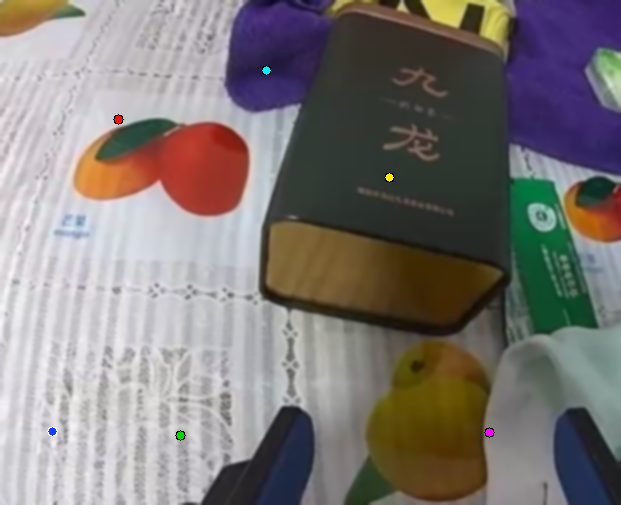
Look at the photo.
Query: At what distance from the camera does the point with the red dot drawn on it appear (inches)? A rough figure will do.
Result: 9 in
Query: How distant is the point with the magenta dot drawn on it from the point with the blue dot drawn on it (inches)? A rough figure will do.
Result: 7 in
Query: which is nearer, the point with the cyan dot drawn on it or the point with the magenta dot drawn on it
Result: the point with the magenta dot drawn on it
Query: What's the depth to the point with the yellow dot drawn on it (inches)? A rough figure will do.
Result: 6 in
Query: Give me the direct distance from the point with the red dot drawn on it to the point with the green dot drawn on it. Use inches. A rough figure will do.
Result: 6 in
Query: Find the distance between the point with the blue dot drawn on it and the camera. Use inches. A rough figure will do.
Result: 6 in
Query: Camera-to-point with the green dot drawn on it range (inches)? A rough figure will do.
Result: 7 in
